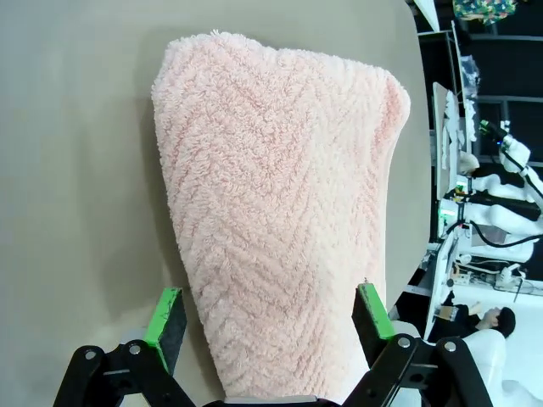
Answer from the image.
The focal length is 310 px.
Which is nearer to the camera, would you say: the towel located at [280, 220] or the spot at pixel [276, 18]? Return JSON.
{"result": "towel located at [280, 220]"}
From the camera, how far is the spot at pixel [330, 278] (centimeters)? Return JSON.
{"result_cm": 16.0}
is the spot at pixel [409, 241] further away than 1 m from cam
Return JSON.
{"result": false}
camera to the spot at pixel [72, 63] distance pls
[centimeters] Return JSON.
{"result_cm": 10.9}
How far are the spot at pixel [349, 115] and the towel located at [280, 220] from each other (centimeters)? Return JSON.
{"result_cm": 7.8}
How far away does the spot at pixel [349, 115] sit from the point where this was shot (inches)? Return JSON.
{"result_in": 6.5}
